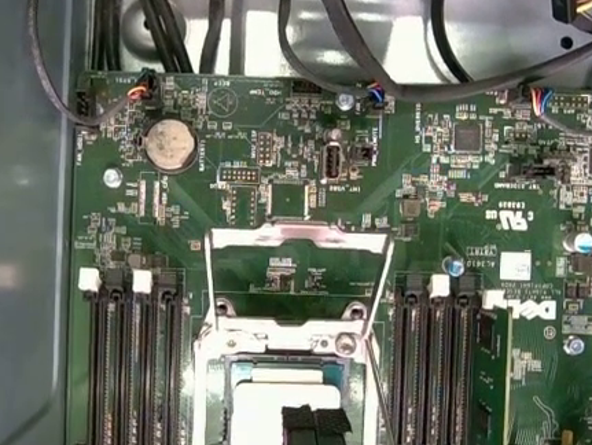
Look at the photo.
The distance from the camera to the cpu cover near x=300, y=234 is 8.7 in.
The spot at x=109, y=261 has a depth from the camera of 8.7 in.
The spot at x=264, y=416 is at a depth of 8.5 in.
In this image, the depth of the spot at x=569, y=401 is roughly 9.1 in.
